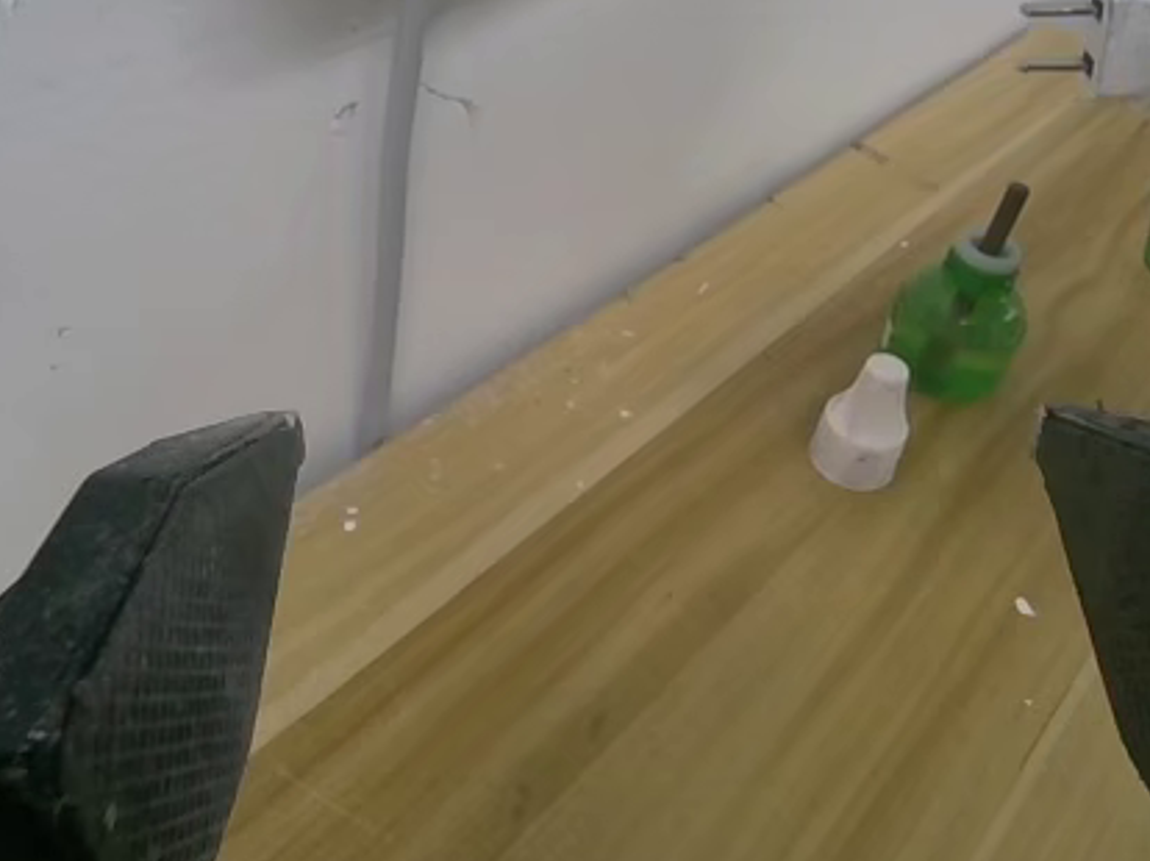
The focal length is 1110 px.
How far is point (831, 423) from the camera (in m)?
0.338
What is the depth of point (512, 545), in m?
0.310
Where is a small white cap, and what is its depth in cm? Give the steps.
Location: (856, 445)
Edge pixels: (844, 487), (888, 356)
Apparent size = √((888 − 844)² + (487 − 356)²) = 138 px
Actual size ≈ 4.3 cm
Distance = focal length × actual size ÷ apparent size = 1110 × 4.3 ÷ 138 = 34.6 cm
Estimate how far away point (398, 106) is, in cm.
26.5
